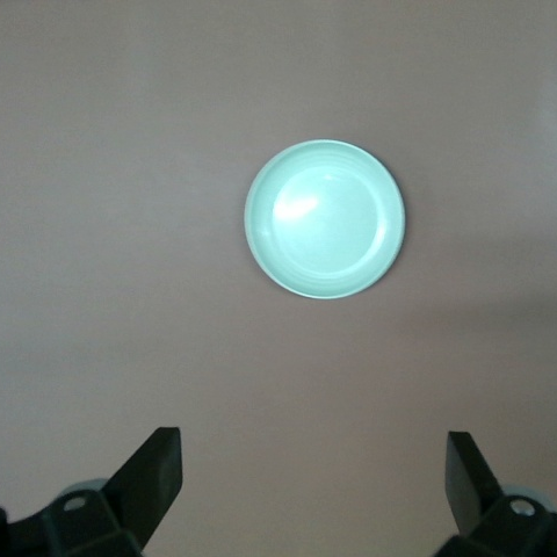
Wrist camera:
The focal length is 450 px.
The green plate: how wide? Width-wise, the green plate comes in at 202 millimetres.
